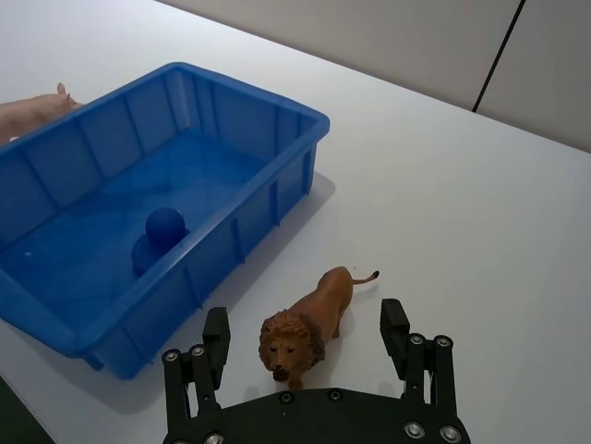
By what amount is pixel [566, 312] deeper than pixel [221, 228]? Answer in inches. Leave out the unit.
=> 1.8
State how much farther from the camera pixel [541, 67] is than pixel [96, 226]. Answer in inches. Leave out the unit.
=> 3.6
Give me the range from the camera to pixel [460, 255]. Answer in inches. Leave out the unit.
=> 11.7
Pixel [358, 118] is less than 7in from camera, true?
=> No
Check whether the distance from the camera to pixel [125, 103] exceeds 20in.
=> No
Between pixel [460, 255] and pixel [221, 228], what's the distance? Answer in inches. Leave out the unit.
=> 7.8
